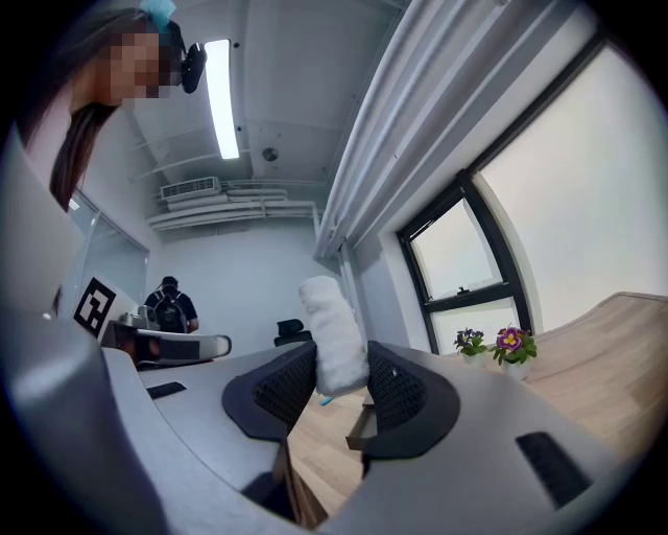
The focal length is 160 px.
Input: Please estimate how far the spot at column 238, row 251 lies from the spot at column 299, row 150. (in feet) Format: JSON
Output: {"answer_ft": 5.8}
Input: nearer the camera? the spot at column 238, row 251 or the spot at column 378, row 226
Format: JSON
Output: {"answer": "spot at column 378, row 226"}
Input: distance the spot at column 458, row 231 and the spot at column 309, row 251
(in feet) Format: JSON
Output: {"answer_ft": 6.8}
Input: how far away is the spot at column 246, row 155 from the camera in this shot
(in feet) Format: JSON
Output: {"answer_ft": 6.1}
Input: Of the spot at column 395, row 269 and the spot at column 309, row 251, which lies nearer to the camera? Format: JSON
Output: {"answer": "spot at column 395, row 269"}
